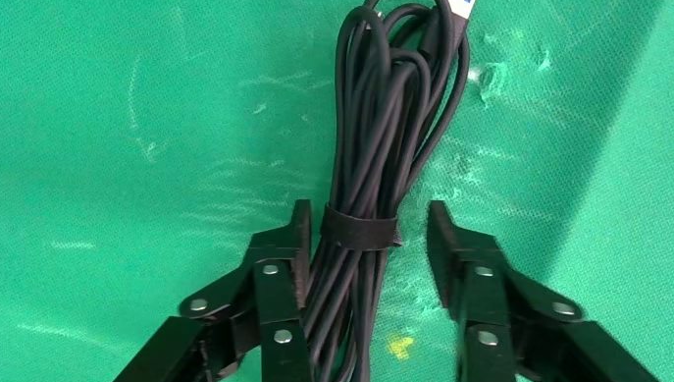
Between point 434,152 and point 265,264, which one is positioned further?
point 434,152

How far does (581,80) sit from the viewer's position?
0.161m

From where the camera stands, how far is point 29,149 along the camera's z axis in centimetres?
17.8

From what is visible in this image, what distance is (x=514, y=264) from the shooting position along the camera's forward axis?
0.174 meters

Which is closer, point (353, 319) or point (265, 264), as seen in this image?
point (265, 264)

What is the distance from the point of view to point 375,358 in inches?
7.27

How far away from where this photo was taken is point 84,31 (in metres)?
0.169

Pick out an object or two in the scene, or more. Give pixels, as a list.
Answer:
- data cable (383, 150)

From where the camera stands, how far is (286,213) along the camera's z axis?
175 mm

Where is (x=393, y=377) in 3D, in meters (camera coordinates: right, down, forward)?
(0.025, 0.083, 0.186)

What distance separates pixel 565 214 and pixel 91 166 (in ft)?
0.638

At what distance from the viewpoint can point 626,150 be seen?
0.539 feet

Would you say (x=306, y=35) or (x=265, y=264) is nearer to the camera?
(x=265, y=264)

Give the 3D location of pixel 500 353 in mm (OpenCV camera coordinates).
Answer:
(35, 34, 88)

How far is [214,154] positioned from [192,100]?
0.074ft

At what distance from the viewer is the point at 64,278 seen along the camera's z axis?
7.32 inches

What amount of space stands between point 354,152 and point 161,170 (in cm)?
8.1

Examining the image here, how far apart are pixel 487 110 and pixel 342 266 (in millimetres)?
82
